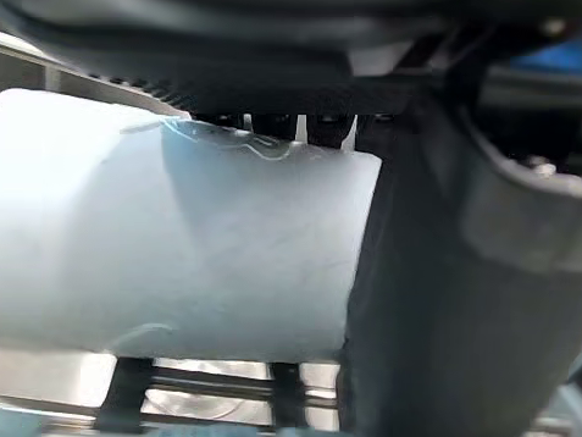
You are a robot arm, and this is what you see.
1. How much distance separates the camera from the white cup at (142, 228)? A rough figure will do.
7 cm
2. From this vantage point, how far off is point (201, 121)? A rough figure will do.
9 cm
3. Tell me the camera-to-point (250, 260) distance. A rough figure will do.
8 cm
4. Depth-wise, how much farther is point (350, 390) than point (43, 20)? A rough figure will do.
3 cm
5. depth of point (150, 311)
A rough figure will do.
8 cm
